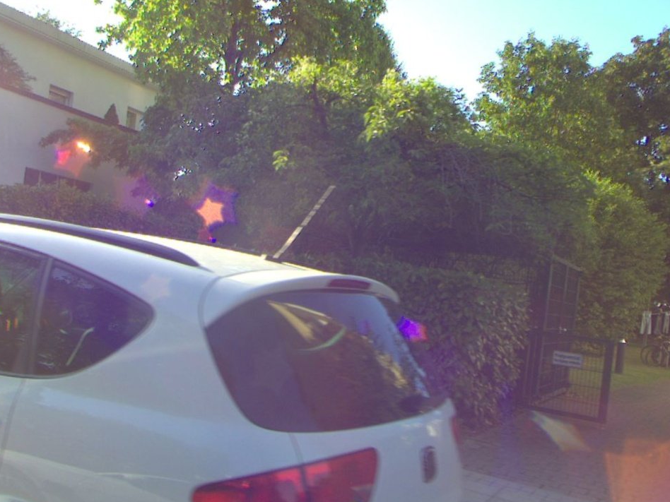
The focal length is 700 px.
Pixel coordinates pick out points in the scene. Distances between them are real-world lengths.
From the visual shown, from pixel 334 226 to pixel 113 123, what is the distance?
411 inches

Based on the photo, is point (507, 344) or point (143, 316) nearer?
point (143, 316)

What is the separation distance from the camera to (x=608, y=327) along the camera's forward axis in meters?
24.0

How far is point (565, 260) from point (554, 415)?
2.36 metres

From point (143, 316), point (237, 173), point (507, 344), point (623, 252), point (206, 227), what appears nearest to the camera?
point (143, 316)

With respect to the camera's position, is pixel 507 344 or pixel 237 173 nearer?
pixel 237 173

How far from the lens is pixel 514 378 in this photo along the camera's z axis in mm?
8840

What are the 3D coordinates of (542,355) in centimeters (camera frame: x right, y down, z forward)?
(279, 137, 969)

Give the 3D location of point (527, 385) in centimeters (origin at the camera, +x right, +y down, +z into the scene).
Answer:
(247, 169, 920)

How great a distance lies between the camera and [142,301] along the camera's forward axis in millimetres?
1946

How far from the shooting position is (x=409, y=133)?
831 centimetres

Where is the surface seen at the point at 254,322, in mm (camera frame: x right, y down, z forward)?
(-218, 184, 1848)

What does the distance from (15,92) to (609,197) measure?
1866cm

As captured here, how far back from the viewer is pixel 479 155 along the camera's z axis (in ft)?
26.6

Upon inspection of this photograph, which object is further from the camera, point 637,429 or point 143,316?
point 637,429

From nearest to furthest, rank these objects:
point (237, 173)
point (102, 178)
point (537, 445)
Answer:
point (537, 445) → point (237, 173) → point (102, 178)

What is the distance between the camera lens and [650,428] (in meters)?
9.53

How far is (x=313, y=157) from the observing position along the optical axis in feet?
25.3

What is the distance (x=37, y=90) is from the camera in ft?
67.1

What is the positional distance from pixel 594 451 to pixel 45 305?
6.67 meters

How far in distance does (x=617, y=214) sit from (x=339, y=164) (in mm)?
18644

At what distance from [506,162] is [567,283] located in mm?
3610

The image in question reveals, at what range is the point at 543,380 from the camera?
389 inches
